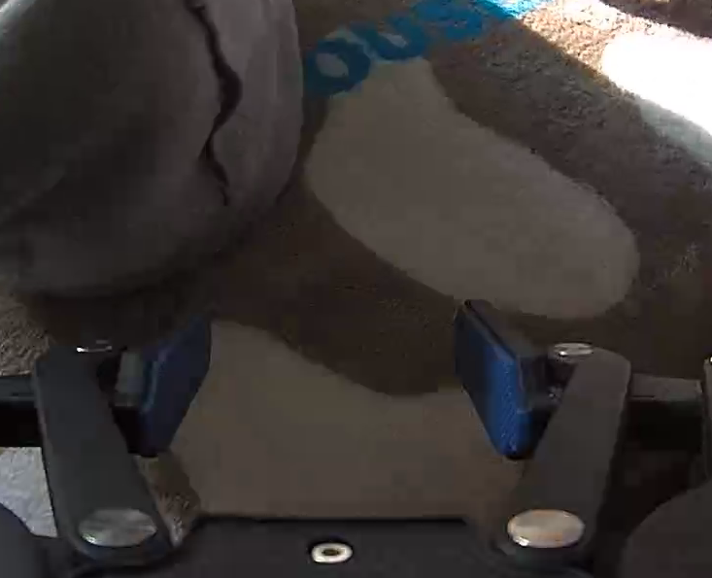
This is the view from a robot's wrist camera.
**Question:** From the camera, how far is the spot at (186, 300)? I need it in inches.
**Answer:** 8.5 inches.

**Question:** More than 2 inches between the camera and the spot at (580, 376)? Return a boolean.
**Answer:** True

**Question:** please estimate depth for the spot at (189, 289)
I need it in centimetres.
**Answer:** 21.9 centimetres.

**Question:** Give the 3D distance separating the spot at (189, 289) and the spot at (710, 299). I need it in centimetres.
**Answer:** 16.5 centimetres.

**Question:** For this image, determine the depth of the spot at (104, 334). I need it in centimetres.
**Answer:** 20.9 centimetres.

